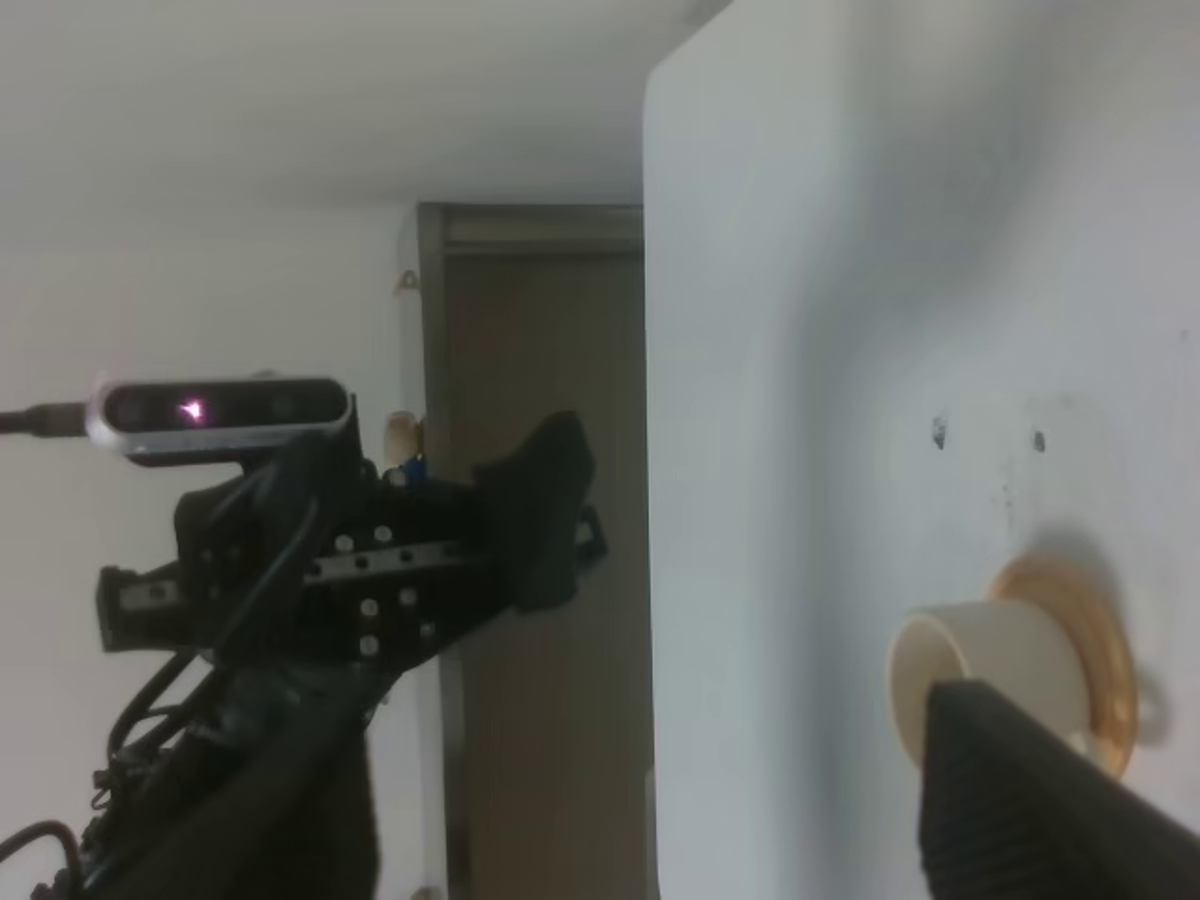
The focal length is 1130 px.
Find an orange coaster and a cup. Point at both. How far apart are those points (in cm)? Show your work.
Orange coaster: pixel (1043, 582), depth: about 34.2 cm
Cup: pixel (1009, 645), depth: about 32.1 cm
Offset across the image: about 2.4 cm
Depth offset = 34.2 - 32.1 = 2.1 cm
Total distance = sqrt(offset across the image^2 + depth offset^2) = sqrt(2.4^2 + 2.1^2) = 3.2 cm
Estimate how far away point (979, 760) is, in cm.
10.0
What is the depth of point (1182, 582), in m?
0.291
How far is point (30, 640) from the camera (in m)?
1.100
